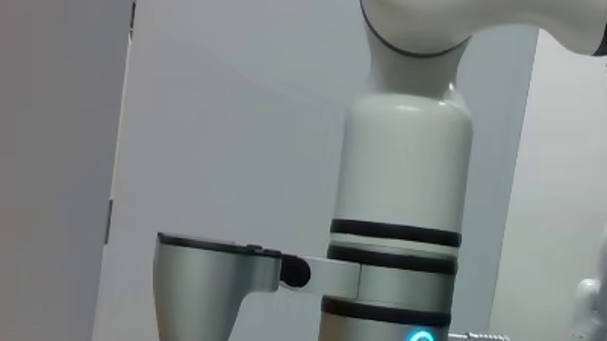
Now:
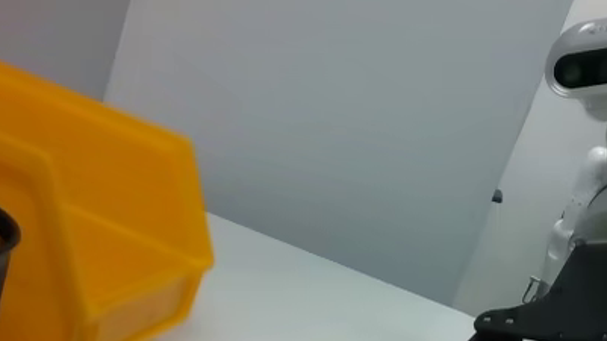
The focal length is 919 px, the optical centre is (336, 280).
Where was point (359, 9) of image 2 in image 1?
[317, 214]
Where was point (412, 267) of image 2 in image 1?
out of view
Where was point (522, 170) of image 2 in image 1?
[518, 314]
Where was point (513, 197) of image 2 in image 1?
out of view
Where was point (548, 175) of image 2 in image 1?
[544, 314]
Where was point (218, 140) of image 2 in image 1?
out of view
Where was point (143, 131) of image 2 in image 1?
out of view
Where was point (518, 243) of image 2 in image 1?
out of view
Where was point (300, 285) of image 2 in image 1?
out of view
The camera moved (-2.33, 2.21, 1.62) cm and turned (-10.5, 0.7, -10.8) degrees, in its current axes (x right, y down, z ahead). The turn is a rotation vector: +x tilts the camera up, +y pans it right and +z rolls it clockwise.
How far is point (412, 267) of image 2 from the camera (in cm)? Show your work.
Match in image 1: out of view, so can't triangulate
Estimated depth ≈ 95.0 cm
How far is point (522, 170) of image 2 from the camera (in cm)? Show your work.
Match in image 1: (518, 314)
Lens distortion: small
With the camera's turn undone = (518, 314) rotated by (10.5, -0.7, 10.8) degrees = (514, 179)
Shift in y = 179 - 170 = 9 px, too small to triangulate
Estimated depth ≈ 266.5 cm
